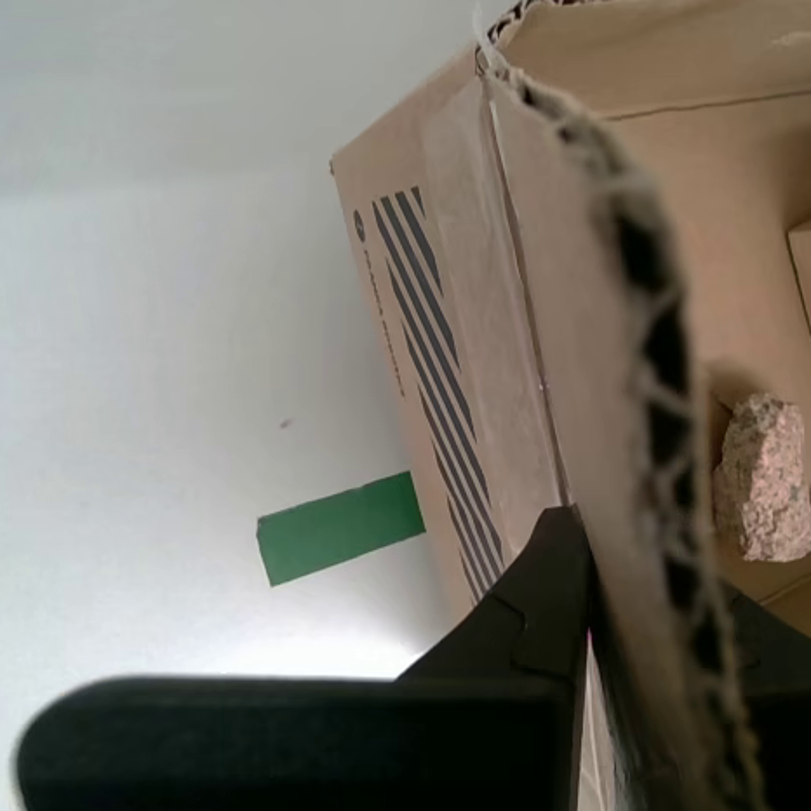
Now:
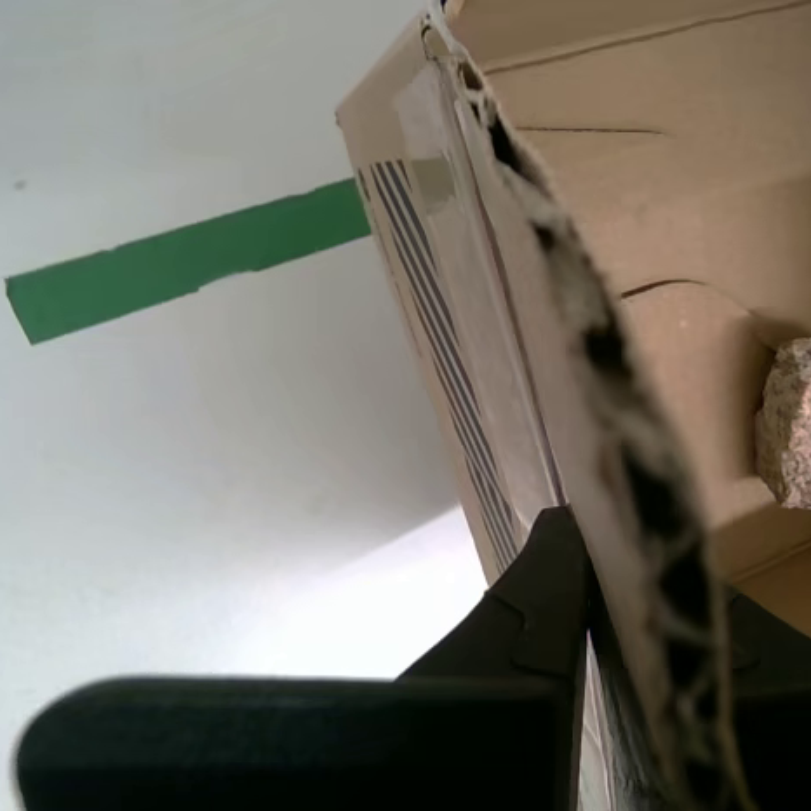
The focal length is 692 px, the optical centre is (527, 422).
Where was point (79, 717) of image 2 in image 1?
on the gripper
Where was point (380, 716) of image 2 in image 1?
on the gripper
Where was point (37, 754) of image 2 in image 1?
on the gripper
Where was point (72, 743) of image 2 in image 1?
on the gripper
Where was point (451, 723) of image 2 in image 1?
on the gripper
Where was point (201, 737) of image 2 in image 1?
on the gripper
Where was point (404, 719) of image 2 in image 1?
on the gripper
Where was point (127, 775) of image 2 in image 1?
on the gripper
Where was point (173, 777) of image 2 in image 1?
on the gripper
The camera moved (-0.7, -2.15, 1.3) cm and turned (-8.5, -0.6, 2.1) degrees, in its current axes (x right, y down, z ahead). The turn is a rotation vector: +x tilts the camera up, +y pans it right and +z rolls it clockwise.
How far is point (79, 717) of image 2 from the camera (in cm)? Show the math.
Same point in image 1: it moves with the camera, so can't triangulate
Depth ≈ 3.5 cm
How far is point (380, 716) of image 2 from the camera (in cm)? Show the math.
Same point in image 1: it moves with the camera, so can't triangulate
Depth ≈ 3.5 cm
